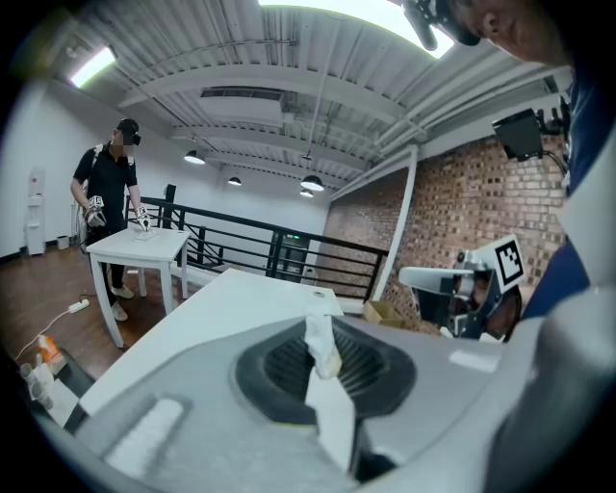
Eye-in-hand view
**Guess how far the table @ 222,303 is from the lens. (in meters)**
Depth: 0.44 m.

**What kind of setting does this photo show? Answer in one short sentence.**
It shows an indoor room with a wooden floor, a brick wall and exposed ceiling beams.

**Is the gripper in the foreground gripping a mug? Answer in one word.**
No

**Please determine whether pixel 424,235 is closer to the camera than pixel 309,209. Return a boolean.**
true

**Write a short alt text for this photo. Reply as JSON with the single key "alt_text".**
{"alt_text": "Fisheye view from a gripper camera of a room with white tables, a black railing, a brick wall and two people wearing caps."}

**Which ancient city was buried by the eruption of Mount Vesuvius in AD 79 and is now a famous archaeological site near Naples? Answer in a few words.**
The Roman city of Pompeii

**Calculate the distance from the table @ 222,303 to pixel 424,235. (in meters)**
Roughly 1.93 m.

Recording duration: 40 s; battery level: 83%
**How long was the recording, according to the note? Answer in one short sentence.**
The recording lasted 40 s.

